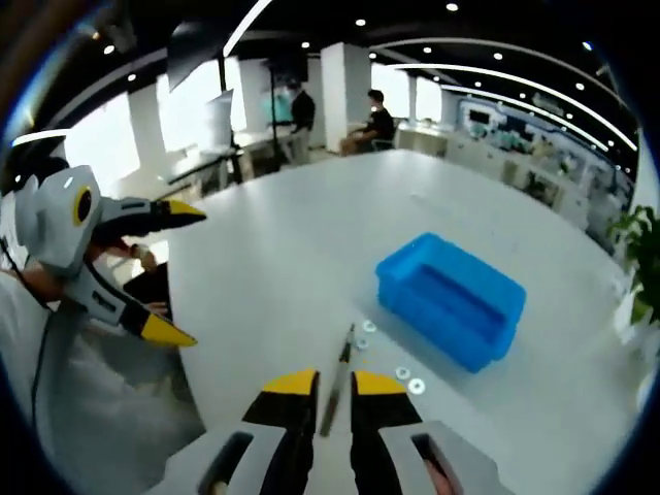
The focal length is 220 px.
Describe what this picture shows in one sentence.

A wide-angle view of an office shows yellow-tipped grippers around a white table holding a blue plastic bin, a thin pointed tool and several small rings, with people seated in the background.

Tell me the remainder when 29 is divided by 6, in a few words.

The remainder is 5

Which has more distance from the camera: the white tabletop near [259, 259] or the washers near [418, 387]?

white tabletop

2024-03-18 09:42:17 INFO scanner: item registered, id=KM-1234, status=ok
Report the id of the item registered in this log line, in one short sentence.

The registered item's id is KM-1234.

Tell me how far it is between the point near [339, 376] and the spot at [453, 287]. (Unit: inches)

7.5

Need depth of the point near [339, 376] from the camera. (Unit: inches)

7.6

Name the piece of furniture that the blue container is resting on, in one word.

Table

